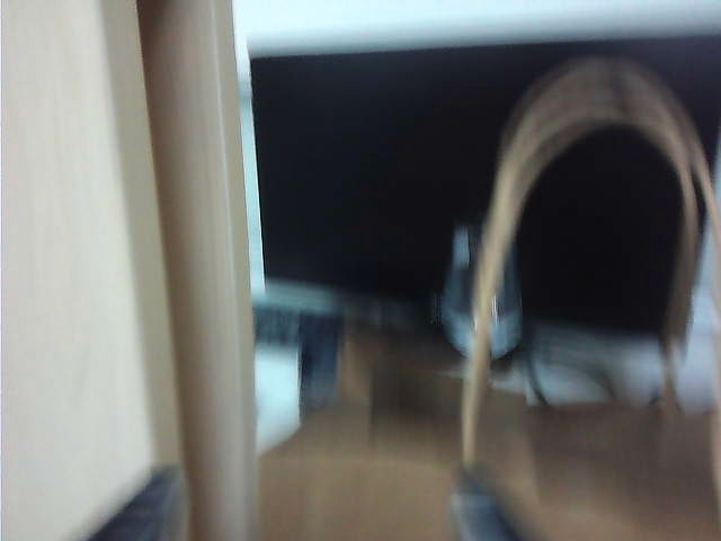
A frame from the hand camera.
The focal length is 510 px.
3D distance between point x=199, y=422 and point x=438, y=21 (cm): 61.4
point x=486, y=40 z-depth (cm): 57.4
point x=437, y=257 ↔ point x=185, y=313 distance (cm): 48.1
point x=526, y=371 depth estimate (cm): 70.7
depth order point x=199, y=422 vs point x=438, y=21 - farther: point x=438, y=21
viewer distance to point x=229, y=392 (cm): 23.5
